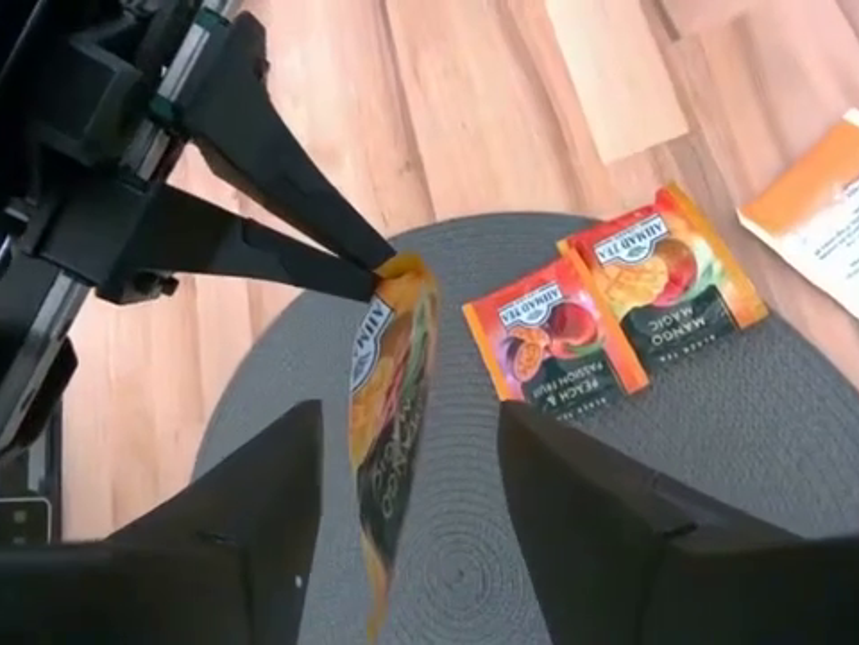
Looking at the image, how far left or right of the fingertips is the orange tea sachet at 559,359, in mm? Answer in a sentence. To line the gripper up with the orange tea sachet at 559,359, it needs to move 84 millimetres to the right.
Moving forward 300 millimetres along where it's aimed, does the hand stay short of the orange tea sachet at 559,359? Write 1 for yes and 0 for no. 0
